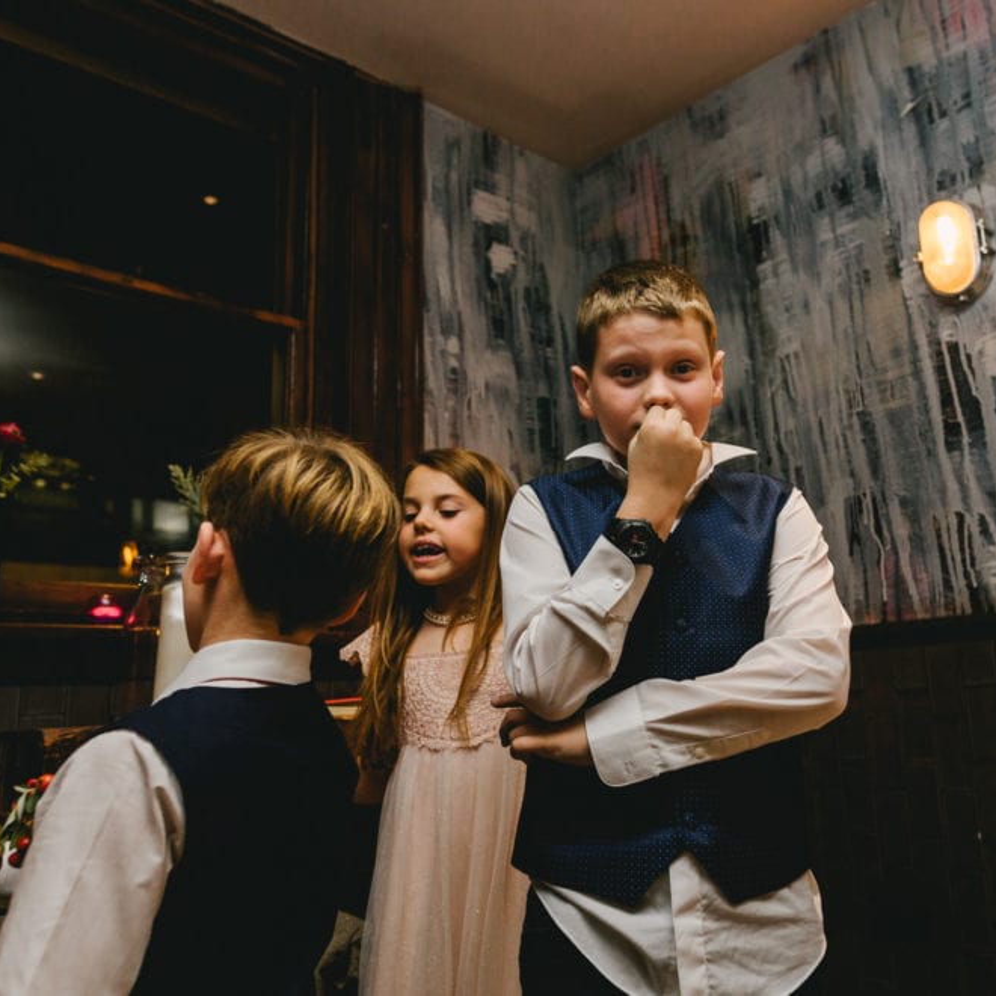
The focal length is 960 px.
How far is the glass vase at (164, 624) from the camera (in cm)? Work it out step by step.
Opposite edges: (153, 555), (157, 698)
Physical span ≈ 27.3 cm
Apparent span = √((157 - 153)² + (698 - 555)²) = 143 px
Distance = focal length · physical span / apparent span = 960 · 27.3 / 143 = 183.3 cm
